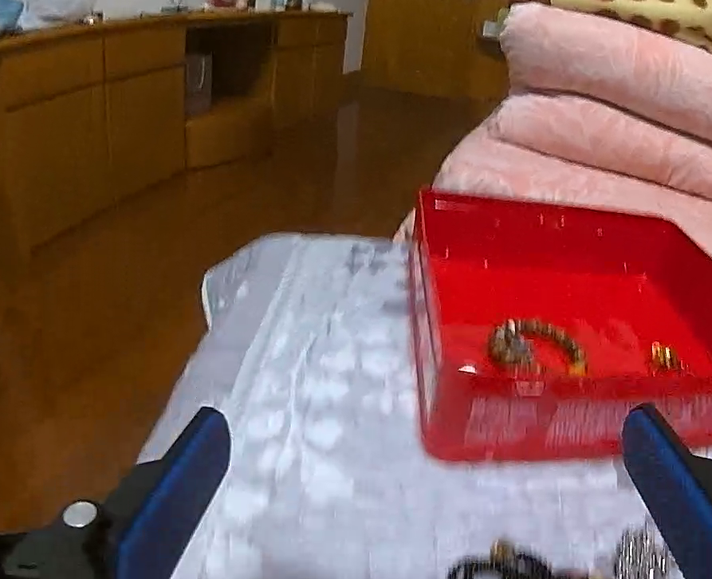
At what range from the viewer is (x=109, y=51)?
1.24 metres

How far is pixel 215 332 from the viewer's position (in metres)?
0.33

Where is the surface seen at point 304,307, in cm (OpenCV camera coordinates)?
(-3.7, 1.3, 35.6)

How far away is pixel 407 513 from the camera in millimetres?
218

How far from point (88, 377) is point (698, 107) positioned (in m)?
1.36

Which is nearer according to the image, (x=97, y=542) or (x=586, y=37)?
(x=97, y=542)

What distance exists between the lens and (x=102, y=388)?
92.2 cm

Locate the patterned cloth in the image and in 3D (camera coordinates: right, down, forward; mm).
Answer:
[331, 444], at (-15, 82, 252)

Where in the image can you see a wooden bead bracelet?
(536, 344)

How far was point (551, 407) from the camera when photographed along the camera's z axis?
0.22m

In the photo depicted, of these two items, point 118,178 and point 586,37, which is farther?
point 118,178

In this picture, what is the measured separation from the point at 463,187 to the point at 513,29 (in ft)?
1.19

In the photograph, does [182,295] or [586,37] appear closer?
[586,37]

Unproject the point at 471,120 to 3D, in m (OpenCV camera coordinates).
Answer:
(0.740, -1.108, 3.017)

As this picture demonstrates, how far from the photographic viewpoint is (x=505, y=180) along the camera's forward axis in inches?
31.33

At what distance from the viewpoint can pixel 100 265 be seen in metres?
1.29

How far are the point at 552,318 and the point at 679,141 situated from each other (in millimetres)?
723

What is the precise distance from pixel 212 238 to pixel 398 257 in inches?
44.63

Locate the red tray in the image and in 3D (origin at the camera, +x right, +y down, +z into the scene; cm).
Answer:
(594, 428), at (12.1, 7.4, 22.5)

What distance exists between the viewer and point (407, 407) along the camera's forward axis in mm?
278
